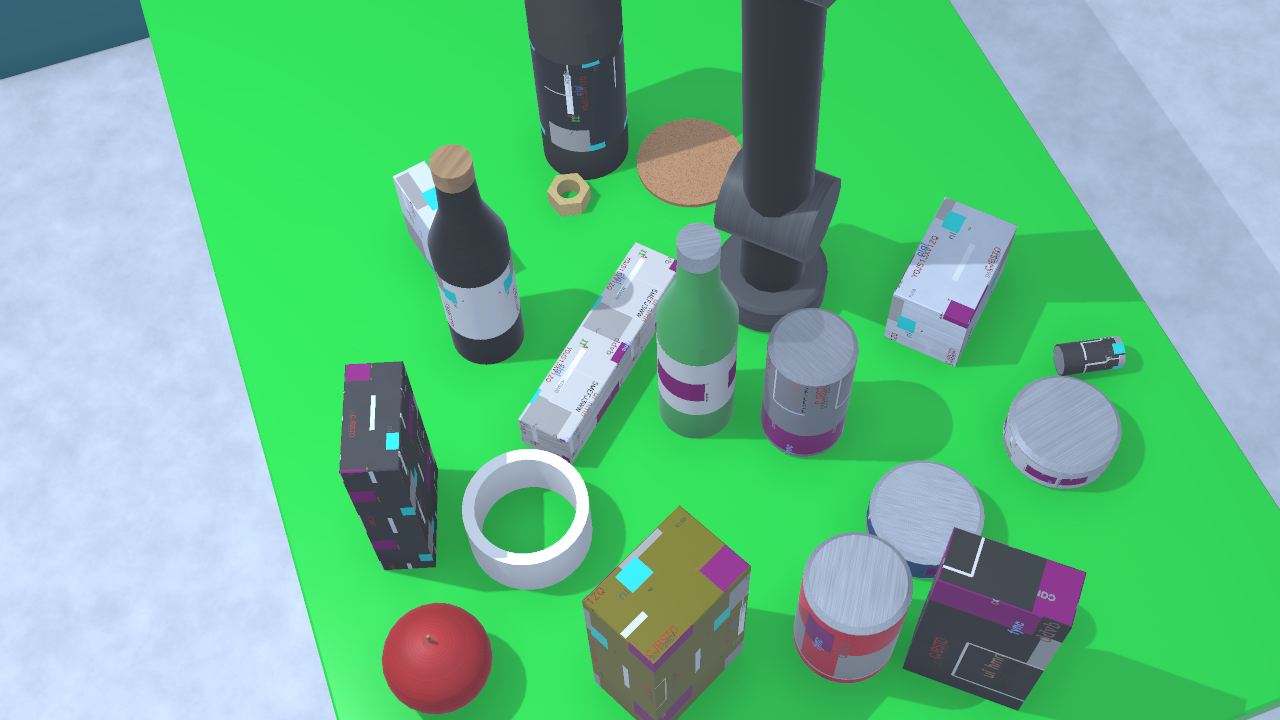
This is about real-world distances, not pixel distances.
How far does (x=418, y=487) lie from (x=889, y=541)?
34.5 cm

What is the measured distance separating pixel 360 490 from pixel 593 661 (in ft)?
0.659

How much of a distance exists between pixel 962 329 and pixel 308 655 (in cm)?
108.4

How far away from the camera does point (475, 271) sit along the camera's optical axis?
110.2 cm

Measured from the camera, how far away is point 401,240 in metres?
1.283

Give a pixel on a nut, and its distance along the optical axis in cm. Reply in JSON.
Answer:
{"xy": [566, 186], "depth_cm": 129.9}

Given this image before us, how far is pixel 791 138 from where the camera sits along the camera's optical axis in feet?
3.347

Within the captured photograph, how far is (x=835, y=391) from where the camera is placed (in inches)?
42.59

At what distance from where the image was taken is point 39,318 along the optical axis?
217.4 centimetres

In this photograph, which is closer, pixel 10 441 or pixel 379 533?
pixel 379 533

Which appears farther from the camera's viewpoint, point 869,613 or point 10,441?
point 10,441

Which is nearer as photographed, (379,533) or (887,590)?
(887,590)

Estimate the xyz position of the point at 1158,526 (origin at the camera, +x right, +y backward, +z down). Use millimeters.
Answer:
(394, -1133, 126)

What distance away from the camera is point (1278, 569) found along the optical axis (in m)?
1.113

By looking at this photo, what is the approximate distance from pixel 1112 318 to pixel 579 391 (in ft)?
1.459

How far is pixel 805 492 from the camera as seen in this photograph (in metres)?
1.155

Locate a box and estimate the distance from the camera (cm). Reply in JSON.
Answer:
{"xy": [598, 356], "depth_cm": 117.3}

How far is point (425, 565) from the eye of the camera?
112.6 cm

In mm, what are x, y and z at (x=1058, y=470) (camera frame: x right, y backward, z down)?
(315, -1123, 83)
